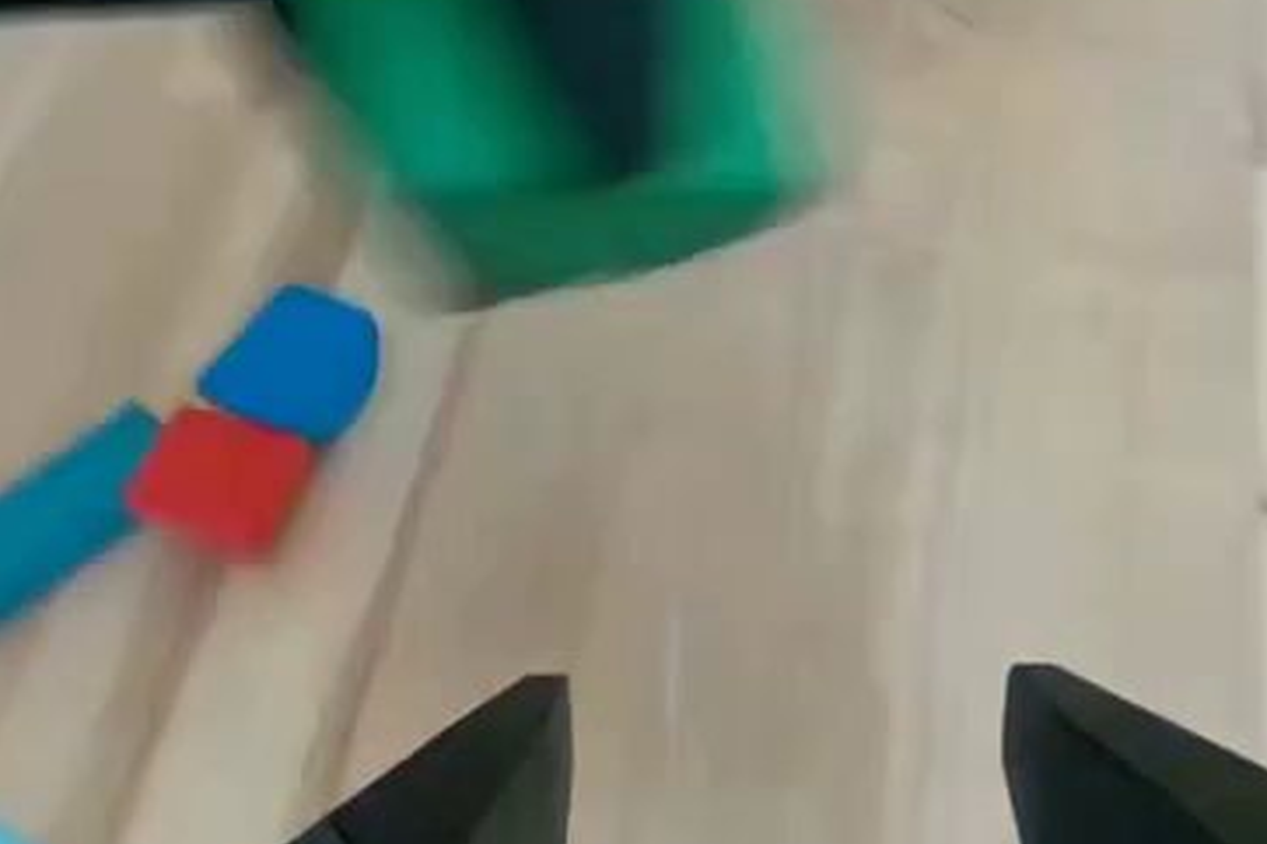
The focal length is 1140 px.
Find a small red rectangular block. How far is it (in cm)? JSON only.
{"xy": [218, 488], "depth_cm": 26.5}
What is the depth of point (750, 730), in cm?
23.7
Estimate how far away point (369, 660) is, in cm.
26.1
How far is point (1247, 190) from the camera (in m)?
0.27
